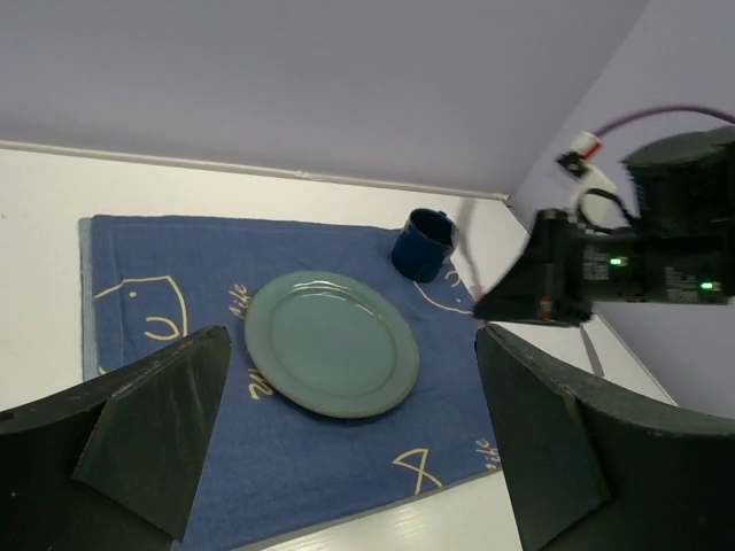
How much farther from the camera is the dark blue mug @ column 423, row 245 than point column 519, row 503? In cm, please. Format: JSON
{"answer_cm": 55.4}

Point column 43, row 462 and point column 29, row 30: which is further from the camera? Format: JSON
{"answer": "point column 29, row 30"}

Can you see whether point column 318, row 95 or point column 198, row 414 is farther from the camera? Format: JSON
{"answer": "point column 318, row 95"}

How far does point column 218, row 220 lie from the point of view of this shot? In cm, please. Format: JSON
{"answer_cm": 61.5}

